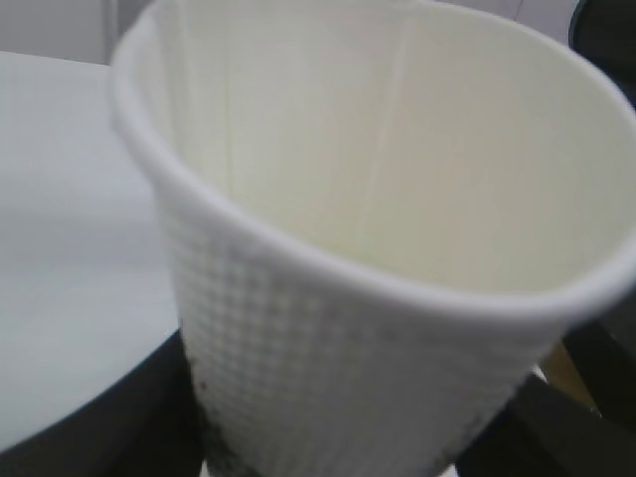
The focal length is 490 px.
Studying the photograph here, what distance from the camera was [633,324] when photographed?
236 millimetres

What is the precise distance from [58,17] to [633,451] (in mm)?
663

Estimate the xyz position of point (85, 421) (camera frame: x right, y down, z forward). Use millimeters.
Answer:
(-31, 27, 66)

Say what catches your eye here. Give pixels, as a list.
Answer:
- cup [378,248]

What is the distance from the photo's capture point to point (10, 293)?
23.7 centimetres

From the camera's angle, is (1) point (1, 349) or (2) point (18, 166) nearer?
(1) point (1, 349)

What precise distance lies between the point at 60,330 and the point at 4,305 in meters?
0.03

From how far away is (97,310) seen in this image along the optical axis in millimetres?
243

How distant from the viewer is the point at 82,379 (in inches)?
8.29

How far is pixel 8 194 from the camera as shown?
294 millimetres

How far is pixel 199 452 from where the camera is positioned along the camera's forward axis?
91mm

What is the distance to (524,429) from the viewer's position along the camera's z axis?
0.07 m

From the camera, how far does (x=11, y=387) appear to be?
0.653 feet

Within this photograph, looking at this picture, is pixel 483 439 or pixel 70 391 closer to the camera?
pixel 483 439

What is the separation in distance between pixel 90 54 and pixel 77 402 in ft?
1.68

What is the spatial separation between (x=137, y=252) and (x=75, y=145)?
12.5cm

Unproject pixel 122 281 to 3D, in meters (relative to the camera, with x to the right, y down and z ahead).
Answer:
(-0.104, 0.032, 0.262)

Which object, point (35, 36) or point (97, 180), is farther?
point (35, 36)
